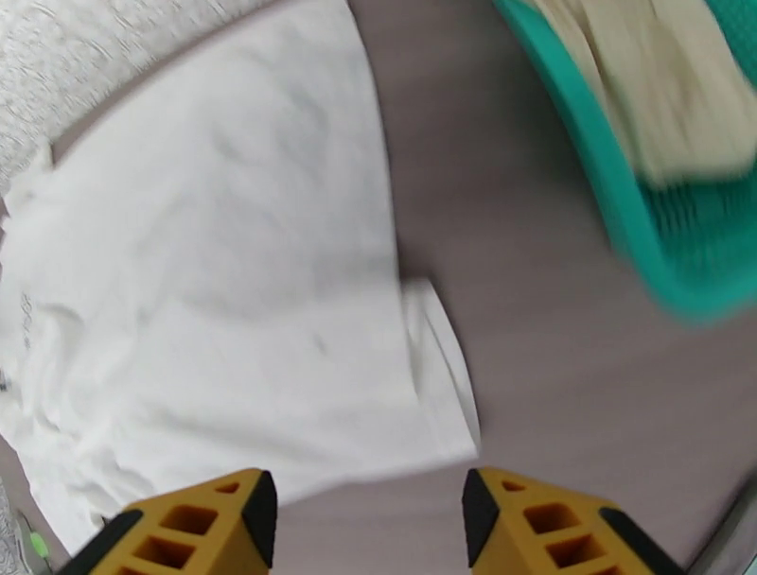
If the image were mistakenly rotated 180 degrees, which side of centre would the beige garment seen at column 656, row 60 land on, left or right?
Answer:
Left
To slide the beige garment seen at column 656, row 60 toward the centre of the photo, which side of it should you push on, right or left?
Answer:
Right
